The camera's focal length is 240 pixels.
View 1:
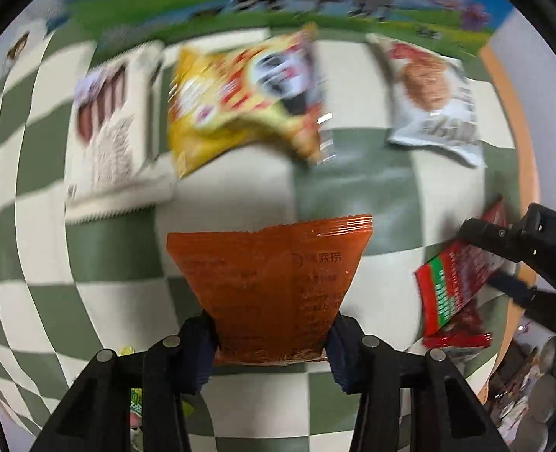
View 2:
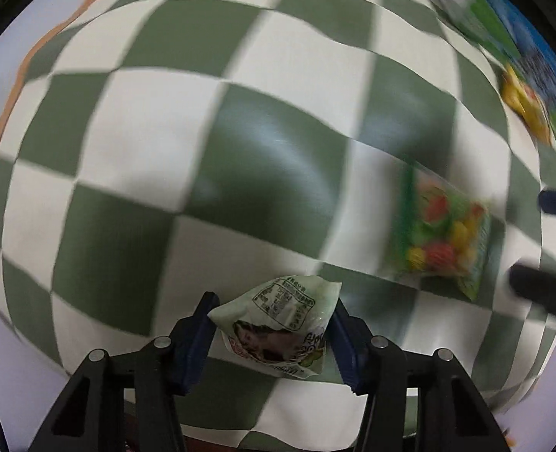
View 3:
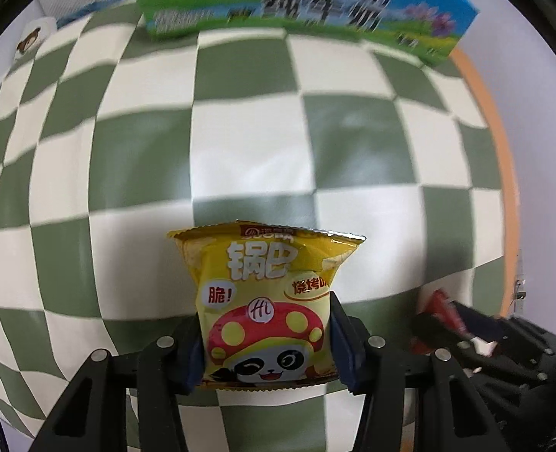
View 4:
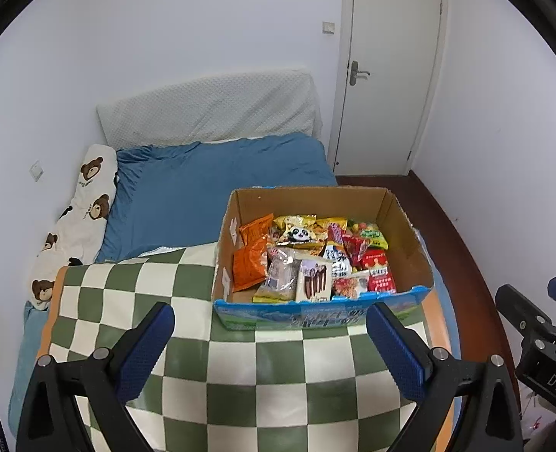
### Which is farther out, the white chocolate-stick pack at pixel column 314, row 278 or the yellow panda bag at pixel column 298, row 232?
the yellow panda bag

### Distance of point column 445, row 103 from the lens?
about 1.361 m

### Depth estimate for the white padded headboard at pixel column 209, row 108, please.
about 1.351 m

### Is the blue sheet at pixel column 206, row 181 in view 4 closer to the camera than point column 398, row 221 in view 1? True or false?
false

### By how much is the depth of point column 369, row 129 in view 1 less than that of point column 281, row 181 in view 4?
1.048 m

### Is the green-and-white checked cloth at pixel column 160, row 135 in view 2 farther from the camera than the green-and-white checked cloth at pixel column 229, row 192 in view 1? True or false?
false

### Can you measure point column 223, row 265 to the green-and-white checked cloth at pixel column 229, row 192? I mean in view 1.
about 0.071 m

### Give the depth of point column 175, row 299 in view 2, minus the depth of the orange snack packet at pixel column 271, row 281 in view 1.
0.021 m

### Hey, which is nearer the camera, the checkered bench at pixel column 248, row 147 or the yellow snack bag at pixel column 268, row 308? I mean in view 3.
the yellow snack bag

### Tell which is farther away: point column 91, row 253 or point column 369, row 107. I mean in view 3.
point column 369, row 107

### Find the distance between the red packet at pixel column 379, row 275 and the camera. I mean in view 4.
about 0.409 m

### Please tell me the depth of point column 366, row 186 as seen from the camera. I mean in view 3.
about 0.135 m

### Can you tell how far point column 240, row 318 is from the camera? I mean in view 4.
about 0.310 m

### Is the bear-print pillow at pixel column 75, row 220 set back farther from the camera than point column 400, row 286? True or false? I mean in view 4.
true

